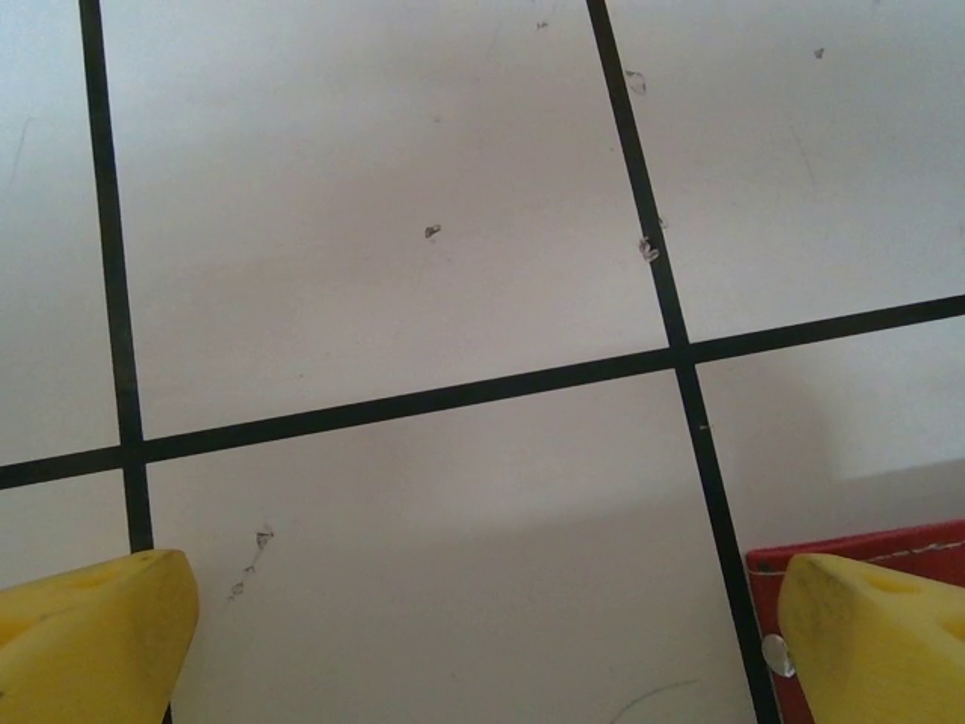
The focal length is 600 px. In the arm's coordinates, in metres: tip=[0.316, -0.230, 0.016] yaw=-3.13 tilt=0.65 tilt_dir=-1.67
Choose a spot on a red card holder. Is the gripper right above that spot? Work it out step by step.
Red card holder: at (852, 545)
Where the gripper would land: (483, 573)
Offset right in the picture: about 0.062 m
Offset up in the picture: about 0.005 m
Picture right, in the arm's axes = (cos(yaw), sin(yaw)) = (cos(-3.13), sin(-3.13)) = (-1.000, -0.012)
Picture up, in the arm's axes = (-sin(yaw), cos(yaw)) = (0.012, -1.000)
Move = offset right * picture right + offset up * picture up = 0.062 * (-1.000, -0.012) + 0.005 * (0.012, -1.000) = (-0.062, -0.006) m
New position = tip + move = (0.316, -0.230) + (-0.062, -0.006) = (0.254, -0.236) m
Length of the move = sqrt((-0.062)^2 + (-0.006)^2) = 0.062 m
Lined up (within 0.02 m)? 0.062 >= 0.02, so no
